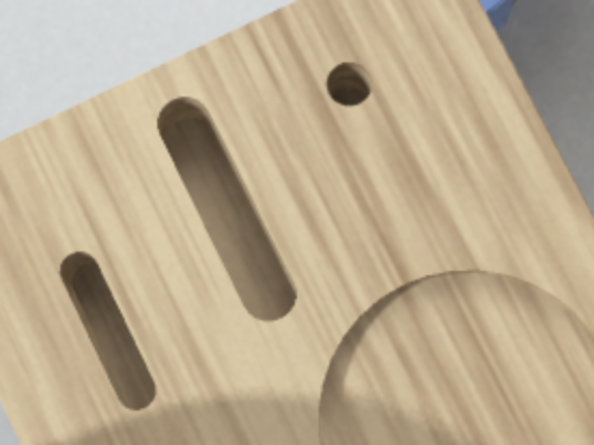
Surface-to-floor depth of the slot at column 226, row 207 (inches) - 0.5 inches
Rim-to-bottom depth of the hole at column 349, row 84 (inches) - 0.6 inches
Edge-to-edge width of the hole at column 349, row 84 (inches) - 0.3 inches
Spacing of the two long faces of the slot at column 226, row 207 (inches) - 0.4 inches
